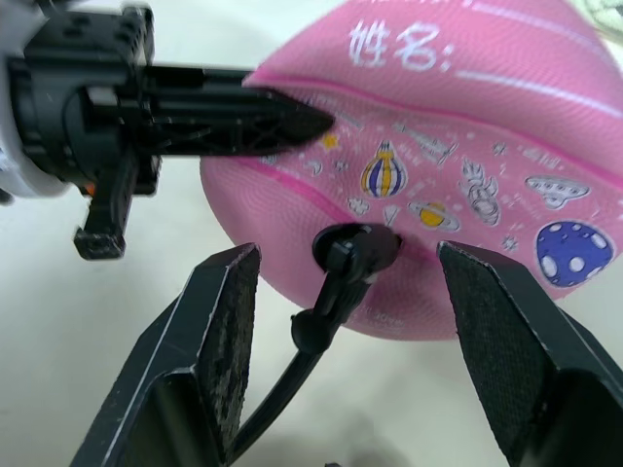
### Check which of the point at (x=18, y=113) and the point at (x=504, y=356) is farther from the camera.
point at (x=18, y=113)

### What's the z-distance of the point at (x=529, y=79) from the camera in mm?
91

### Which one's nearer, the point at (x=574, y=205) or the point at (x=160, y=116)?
point at (x=574, y=205)

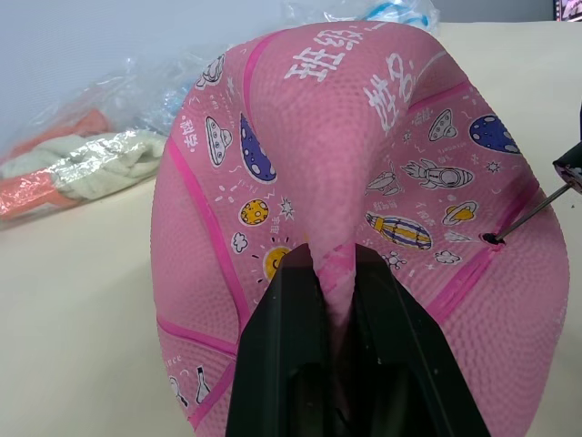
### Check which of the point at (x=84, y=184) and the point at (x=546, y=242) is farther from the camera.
point at (x=84, y=184)

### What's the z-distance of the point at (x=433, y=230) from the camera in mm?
122

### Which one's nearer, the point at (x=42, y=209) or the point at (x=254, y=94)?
point at (x=254, y=94)

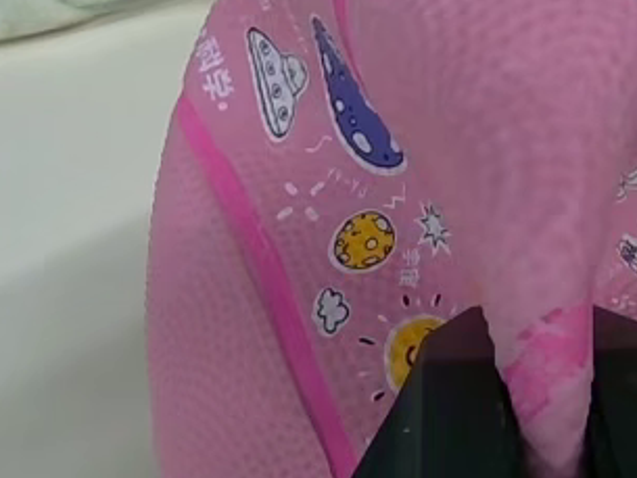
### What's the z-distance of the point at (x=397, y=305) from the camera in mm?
119

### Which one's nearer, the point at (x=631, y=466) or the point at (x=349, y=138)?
point at (x=631, y=466)

